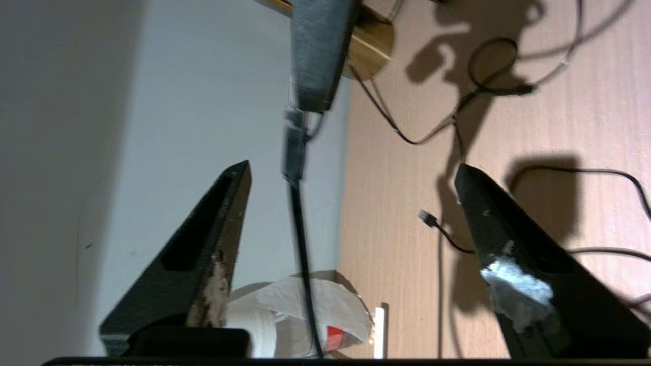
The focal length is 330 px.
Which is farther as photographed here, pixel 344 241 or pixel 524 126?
pixel 344 241

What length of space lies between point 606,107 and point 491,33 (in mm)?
180

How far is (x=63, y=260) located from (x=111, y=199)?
3.20 inches

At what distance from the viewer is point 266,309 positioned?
0.410 metres

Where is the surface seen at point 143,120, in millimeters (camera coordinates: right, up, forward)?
(-233, 85, 428)

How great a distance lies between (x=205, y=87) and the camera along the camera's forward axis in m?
0.482

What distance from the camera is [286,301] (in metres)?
0.445

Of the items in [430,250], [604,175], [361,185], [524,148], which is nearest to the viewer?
[604,175]

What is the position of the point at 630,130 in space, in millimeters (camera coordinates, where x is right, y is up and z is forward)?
(298, 53, 312)

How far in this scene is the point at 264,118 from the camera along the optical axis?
1.764 ft

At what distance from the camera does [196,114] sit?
1.542 feet

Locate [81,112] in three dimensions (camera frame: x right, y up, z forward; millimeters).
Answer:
(-285, 86, 388)

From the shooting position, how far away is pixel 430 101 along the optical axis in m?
0.503

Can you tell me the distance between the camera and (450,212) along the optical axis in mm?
446

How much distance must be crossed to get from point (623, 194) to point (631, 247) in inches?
1.98

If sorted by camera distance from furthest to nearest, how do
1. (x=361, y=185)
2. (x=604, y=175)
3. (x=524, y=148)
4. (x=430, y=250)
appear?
(x=361, y=185), (x=430, y=250), (x=524, y=148), (x=604, y=175)

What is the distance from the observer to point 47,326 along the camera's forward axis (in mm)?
351

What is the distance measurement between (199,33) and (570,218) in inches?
20.95

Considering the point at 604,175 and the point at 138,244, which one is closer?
the point at 604,175

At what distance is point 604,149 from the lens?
326 mm

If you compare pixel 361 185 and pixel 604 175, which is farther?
pixel 361 185

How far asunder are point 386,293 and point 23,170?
483 millimetres

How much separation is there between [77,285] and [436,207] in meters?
0.455
